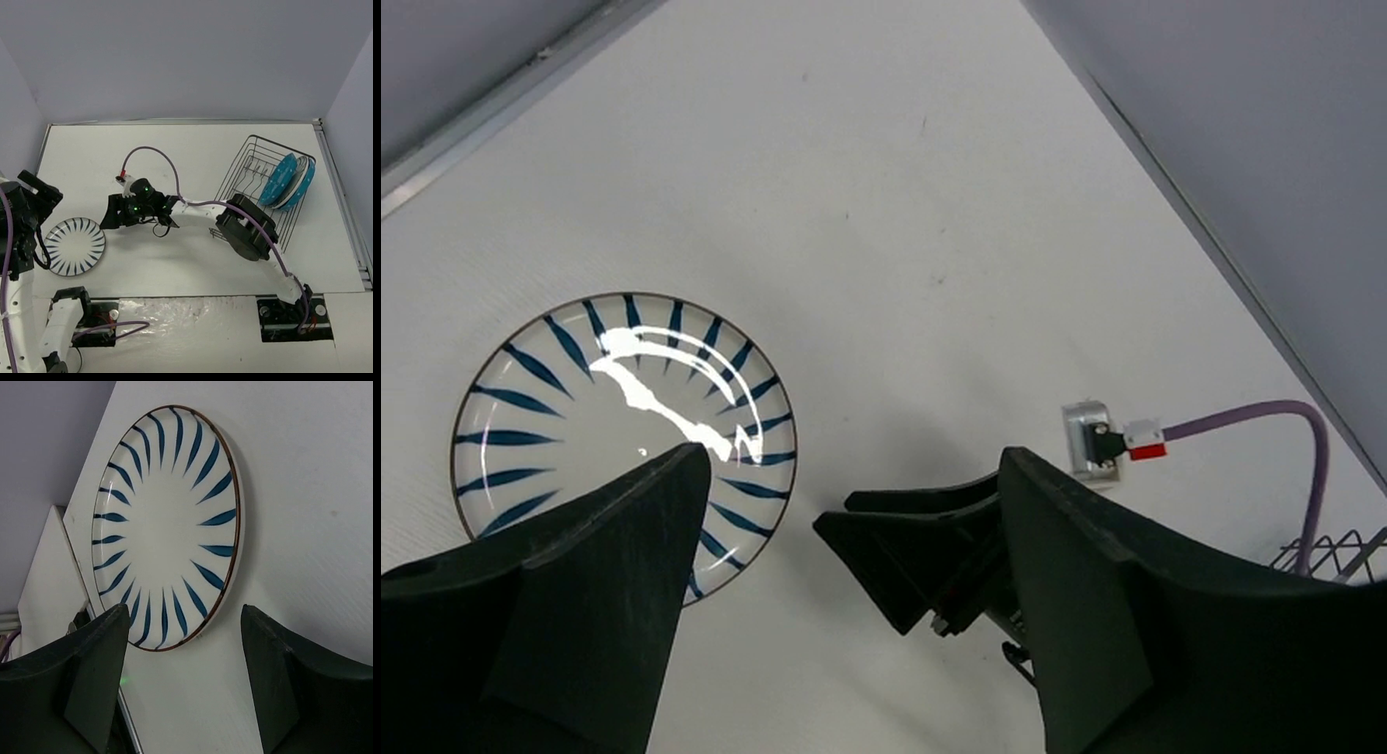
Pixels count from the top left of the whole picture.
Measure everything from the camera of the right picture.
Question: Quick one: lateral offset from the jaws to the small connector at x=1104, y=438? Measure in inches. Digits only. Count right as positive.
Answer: +5

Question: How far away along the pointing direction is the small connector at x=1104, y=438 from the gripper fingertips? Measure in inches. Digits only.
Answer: 4

